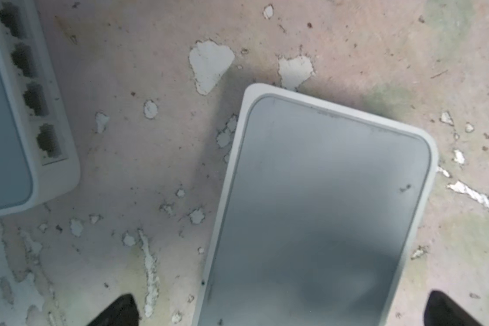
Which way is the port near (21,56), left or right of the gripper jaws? Left
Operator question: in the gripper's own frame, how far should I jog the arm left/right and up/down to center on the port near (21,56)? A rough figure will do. Left: 0.10 metres, up: 0.06 metres
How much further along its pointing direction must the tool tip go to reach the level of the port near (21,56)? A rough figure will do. About 0.06 metres
